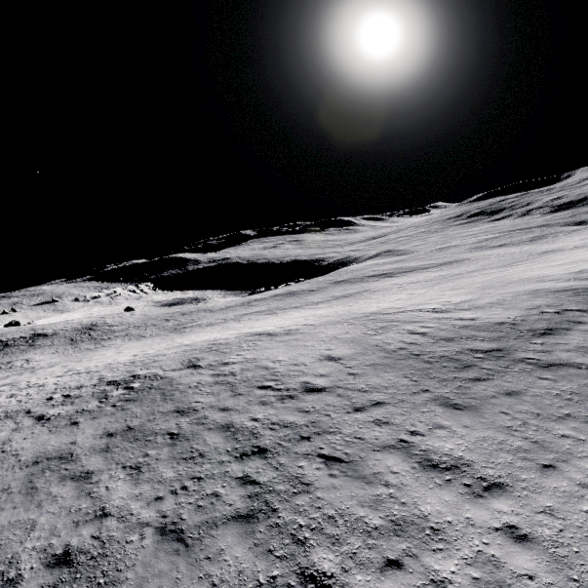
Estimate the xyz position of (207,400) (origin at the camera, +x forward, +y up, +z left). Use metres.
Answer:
(13.04, -4.42, 3.60)

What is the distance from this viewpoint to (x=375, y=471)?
7613 millimetres

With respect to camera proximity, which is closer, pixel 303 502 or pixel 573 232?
pixel 303 502

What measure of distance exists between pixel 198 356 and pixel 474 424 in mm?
15859

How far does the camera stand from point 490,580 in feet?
16.2

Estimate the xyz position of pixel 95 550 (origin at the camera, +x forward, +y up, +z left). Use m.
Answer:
(6.97, -5.63, 4.36)

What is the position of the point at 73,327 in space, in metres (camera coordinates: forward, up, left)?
(61.79, -6.57, 43.22)

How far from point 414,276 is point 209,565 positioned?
46.2 metres

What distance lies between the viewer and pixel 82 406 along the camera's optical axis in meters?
14.8

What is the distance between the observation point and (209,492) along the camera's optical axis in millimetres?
7989

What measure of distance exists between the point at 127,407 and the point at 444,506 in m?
12.7

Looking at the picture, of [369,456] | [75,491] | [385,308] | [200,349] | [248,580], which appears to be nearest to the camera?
[248,580]

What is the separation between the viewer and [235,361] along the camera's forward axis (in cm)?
1738

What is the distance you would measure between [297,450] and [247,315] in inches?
1382

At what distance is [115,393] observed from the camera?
1575 centimetres

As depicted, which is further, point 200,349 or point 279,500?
point 200,349

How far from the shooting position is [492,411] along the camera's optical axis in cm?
890

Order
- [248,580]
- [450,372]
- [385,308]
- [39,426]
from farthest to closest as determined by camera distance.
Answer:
[385,308], [39,426], [450,372], [248,580]

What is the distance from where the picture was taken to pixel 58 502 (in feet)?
28.4

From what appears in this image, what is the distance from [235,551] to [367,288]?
4197 centimetres

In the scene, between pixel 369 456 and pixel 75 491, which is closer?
pixel 369 456

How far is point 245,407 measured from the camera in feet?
39.0

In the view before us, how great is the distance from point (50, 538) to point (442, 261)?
6059cm
